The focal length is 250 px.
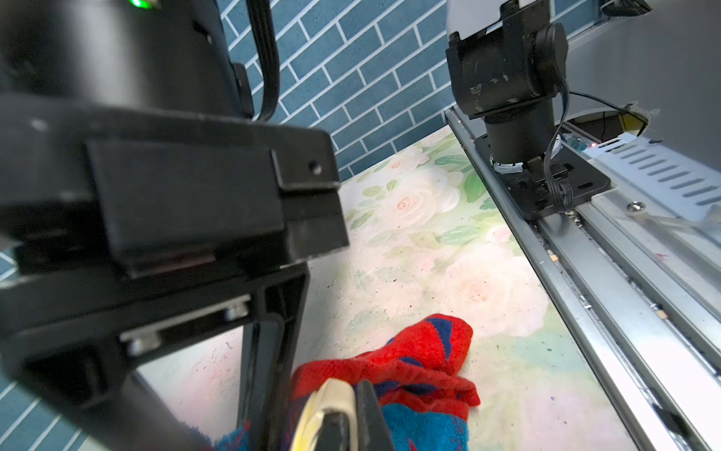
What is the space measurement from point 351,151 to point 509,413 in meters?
0.571

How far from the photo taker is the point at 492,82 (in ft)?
0.765

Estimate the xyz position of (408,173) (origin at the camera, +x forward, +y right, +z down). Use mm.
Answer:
(457, 101, -116)

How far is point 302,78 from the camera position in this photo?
546 mm

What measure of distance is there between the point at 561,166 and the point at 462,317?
0.179 metres

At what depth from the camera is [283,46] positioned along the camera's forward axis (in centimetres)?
51.5

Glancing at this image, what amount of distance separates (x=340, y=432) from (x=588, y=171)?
1.018 feet

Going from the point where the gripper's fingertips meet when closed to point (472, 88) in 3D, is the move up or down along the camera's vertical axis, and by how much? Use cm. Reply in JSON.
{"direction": "up", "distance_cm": 19.2}

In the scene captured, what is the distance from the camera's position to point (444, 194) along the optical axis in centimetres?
35.5

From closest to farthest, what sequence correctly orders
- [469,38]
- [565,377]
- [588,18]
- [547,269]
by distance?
[565,377] → [547,269] → [469,38] → [588,18]

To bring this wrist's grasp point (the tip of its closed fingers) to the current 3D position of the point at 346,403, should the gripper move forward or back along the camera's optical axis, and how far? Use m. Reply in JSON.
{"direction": "back", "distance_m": 0.023}

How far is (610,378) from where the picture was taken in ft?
0.484

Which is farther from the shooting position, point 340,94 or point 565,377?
point 340,94

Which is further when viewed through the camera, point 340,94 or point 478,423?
point 340,94

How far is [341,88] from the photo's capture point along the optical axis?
0.549 metres

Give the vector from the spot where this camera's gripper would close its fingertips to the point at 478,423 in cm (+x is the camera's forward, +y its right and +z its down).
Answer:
(6.8, 8.2, 5.9)

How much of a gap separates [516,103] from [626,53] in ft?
0.873

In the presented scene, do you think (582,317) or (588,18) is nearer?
(582,317)

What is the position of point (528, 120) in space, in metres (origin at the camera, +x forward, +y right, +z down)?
(0.248, 0.173, -0.112)

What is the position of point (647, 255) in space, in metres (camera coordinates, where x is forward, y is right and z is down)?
(0.180, 0.212, 0.009)

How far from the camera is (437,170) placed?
16.04 inches

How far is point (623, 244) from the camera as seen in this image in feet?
0.633

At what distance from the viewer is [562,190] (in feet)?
0.760

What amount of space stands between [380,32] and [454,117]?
8.23 inches

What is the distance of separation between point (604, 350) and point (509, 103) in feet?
0.671

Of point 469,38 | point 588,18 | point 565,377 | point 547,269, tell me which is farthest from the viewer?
point 588,18

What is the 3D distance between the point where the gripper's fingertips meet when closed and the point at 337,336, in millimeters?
186
